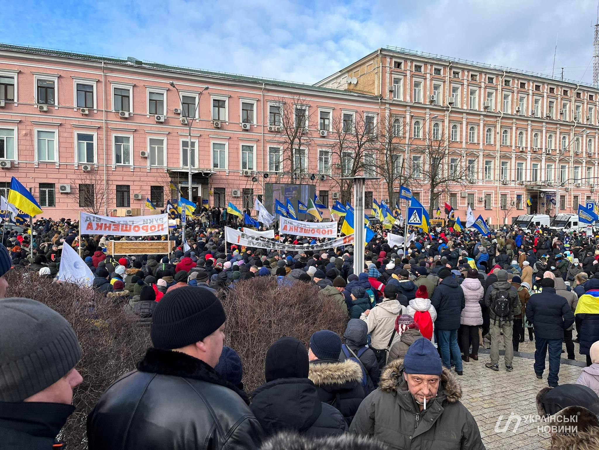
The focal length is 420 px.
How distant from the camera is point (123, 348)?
4.23 m

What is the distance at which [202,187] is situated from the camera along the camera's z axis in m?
35.2

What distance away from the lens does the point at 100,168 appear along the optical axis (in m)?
31.3

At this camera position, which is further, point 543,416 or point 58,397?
point 543,416

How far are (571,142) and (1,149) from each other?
59.5 m

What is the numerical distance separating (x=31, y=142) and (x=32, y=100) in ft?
9.73

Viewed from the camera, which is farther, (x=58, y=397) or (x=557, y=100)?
(x=557, y=100)

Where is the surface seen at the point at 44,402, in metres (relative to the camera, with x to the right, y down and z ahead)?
(-0.81, 0.56, 1.33)

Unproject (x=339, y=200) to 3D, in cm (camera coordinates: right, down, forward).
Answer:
(379, -234, 3978)

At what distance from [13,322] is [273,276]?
6.80 m

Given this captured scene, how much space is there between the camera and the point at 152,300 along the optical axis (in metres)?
6.89

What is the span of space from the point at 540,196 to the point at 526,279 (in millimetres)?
48886

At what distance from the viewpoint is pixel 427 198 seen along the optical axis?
4522 centimetres

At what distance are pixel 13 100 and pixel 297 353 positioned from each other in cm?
3456

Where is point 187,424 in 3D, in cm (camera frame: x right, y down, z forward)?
(-41, 73, 153)

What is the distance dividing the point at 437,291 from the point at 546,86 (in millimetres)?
58157

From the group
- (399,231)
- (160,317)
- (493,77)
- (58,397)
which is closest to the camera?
(58,397)

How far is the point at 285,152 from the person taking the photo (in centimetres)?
3850

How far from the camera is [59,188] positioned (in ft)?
98.5

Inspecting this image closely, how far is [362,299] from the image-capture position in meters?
6.82

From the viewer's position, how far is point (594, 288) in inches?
270

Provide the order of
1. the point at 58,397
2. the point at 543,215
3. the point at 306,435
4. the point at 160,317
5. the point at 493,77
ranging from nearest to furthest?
the point at 58,397
the point at 160,317
the point at 306,435
the point at 543,215
the point at 493,77

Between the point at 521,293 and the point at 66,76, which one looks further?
the point at 66,76
